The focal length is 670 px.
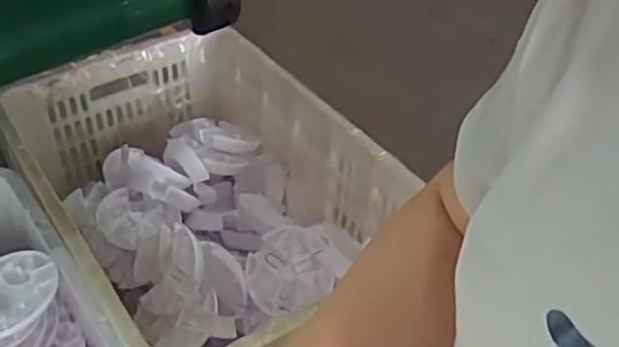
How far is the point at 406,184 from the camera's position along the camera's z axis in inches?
30.85

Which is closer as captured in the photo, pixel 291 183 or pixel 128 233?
pixel 128 233

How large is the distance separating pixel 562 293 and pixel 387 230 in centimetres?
22.0

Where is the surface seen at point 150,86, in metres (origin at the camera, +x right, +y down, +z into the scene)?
(-0.237, -0.129, 0.988)

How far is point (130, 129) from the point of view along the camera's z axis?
1.01 meters

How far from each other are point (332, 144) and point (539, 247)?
0.59m

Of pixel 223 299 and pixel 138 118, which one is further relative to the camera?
pixel 138 118

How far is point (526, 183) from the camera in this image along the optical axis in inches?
10.66

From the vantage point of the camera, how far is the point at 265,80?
0.93 meters

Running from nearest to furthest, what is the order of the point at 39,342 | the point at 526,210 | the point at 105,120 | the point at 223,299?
the point at 526,210
the point at 39,342
the point at 223,299
the point at 105,120

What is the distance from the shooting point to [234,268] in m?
0.77

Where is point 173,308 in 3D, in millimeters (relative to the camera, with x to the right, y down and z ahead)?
(-150, 148, 735)

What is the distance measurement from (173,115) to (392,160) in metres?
0.41

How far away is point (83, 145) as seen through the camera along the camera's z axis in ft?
3.17

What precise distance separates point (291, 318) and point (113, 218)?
1.082 ft

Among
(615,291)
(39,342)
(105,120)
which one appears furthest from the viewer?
(105,120)

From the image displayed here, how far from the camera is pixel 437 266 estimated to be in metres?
0.42

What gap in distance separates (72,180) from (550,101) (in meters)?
0.86

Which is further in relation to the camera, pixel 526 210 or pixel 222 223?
pixel 222 223

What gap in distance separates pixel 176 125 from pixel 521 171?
81.4cm

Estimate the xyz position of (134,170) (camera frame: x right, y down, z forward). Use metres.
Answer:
(-0.227, -0.004, 0.861)

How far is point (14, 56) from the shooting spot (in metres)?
0.61

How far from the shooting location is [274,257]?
792 mm
